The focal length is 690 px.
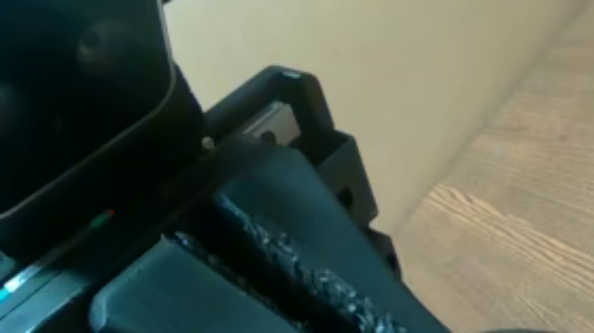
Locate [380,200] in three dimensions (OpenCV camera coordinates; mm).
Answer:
(127, 51, 1022)

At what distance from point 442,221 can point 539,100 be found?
218mm

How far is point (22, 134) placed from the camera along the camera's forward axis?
11.1 centimetres

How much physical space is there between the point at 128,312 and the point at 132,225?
0.071 feet

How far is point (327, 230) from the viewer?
0.129 m

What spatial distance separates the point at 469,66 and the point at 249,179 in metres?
0.931

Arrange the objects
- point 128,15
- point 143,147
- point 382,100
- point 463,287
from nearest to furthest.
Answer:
point 128,15
point 143,147
point 463,287
point 382,100

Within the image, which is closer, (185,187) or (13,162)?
(13,162)

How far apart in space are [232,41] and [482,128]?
1.273 ft

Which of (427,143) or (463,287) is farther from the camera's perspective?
(427,143)

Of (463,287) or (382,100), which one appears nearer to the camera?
(463,287)

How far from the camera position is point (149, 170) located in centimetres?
14.6

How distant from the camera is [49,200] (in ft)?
0.419

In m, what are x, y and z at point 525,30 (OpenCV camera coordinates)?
(0.348, -0.207, 1.021)

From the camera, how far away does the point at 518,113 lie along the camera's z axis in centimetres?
96.2

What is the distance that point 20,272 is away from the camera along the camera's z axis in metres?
0.138

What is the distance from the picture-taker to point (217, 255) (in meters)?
0.140

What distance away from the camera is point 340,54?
3.223ft

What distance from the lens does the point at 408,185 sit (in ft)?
3.365

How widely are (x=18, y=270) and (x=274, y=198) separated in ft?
0.167

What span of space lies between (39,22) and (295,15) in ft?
2.905

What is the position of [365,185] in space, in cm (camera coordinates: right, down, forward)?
(1.9, 0.5, 18.2)

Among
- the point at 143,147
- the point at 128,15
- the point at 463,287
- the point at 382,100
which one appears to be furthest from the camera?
the point at 382,100
